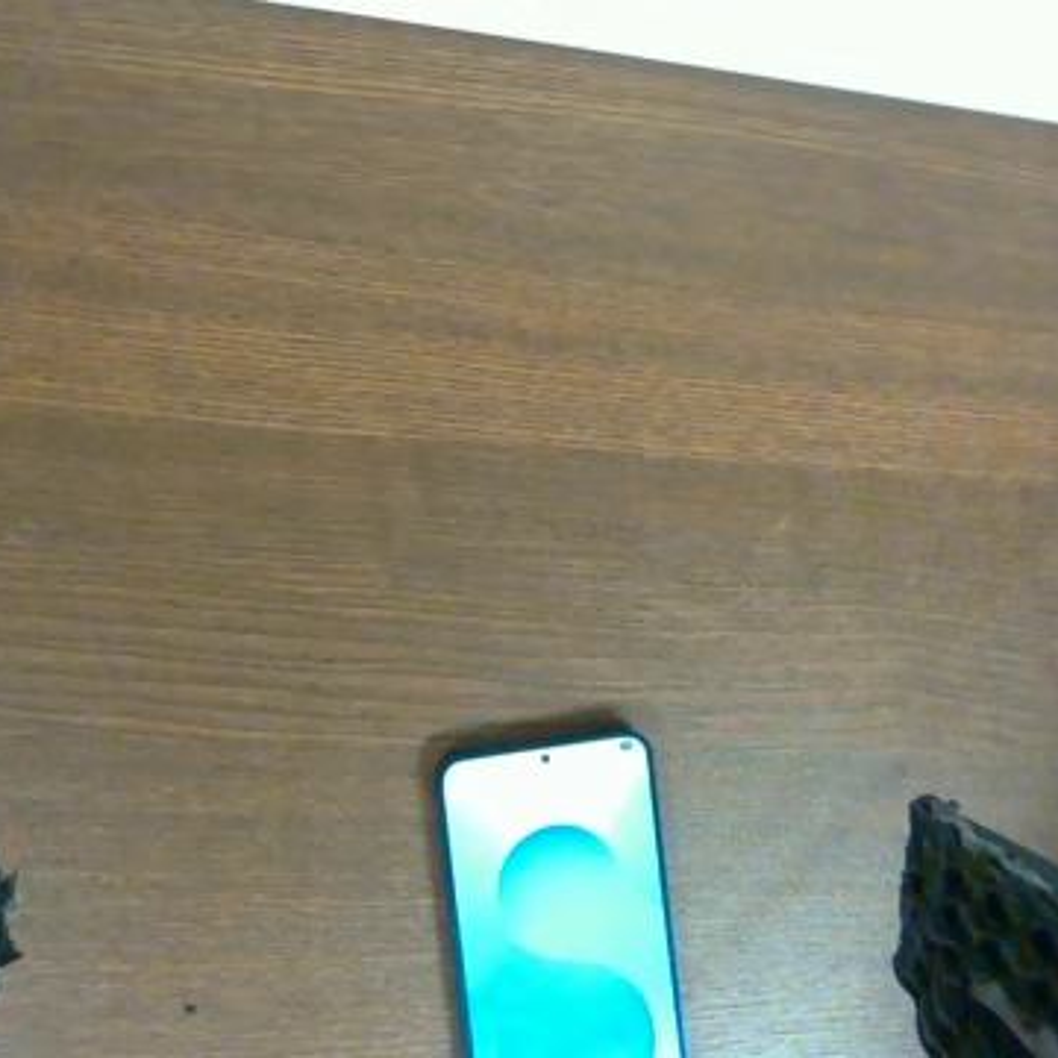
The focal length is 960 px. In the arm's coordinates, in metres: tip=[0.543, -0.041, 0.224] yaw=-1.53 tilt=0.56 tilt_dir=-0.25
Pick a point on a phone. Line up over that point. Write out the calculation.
Phone: at (551, 806)
Going straight down, the gripper lands at: (331, 685)
Error right in the picture ≈ 0.075 m
Error up in the picture ≈ -0.041 m
Picture right, in the arm's axes = (cos(yaw), sin(yaw)) = (cos(-1.53), sin(-1.53)) = (0.041, -0.999)
Picture up, in the arm's axes = (-sin(yaw), cos(yaw)) = (0.999, 0.041)
Move = error right × picture right + error up × picture up = 0.075 × (0.041, -0.999) + (-0.041) × (0.999, 0.041) = (-0.038, -0.077) m
Target = tip + move = (0.543, -0.041) + (-0.038, -0.077) = (0.505, -0.118) m
Distance to move = √((-0.038)² + (-0.077)²) = 0.086 m
Lined up already (within 0.02 m)? 0.086 ≥ 0.02, so no
